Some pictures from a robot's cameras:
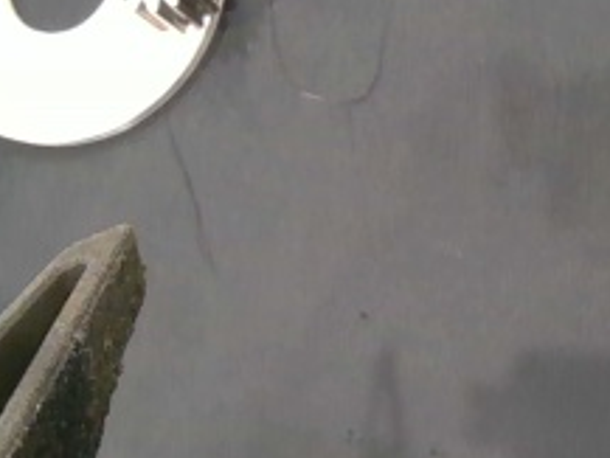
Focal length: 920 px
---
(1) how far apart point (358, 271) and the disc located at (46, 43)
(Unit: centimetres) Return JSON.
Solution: {"result_cm": 15.4}
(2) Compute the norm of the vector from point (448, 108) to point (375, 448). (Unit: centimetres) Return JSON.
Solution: {"result_cm": 13.1}
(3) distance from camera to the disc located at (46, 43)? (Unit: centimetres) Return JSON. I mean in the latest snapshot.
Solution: {"result_cm": 38.0}
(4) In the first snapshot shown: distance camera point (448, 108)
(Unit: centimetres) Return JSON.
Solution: {"result_cm": 34.6}
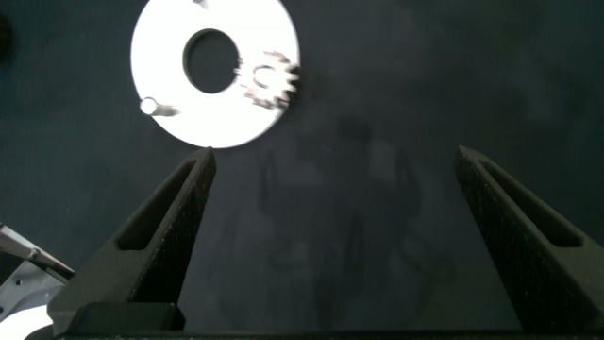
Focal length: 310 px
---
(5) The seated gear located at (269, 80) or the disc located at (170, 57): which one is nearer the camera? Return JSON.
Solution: {"result": "seated gear"}
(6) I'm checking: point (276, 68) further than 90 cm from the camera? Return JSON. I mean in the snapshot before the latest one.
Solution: {"result": false}
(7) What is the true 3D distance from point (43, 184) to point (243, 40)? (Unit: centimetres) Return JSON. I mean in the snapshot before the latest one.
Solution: {"result_cm": 10.0}
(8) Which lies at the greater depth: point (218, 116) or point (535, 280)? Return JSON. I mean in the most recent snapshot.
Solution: {"result": "point (218, 116)"}
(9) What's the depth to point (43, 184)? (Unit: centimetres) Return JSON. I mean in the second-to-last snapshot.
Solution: {"result_cm": 38.5}
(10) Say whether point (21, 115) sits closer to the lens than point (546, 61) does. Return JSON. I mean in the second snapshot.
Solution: {"result": false}
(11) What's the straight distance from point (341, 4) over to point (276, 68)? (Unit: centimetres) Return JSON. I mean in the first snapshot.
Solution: {"result_cm": 3.5}
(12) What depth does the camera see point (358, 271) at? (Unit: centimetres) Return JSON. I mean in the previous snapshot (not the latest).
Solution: {"result_cm": 34.7}
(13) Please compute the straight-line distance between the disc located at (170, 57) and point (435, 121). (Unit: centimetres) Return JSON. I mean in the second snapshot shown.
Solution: {"result_cm": 21.5}
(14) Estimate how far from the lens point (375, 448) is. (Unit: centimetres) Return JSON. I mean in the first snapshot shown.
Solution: {"result_cm": 33.8}
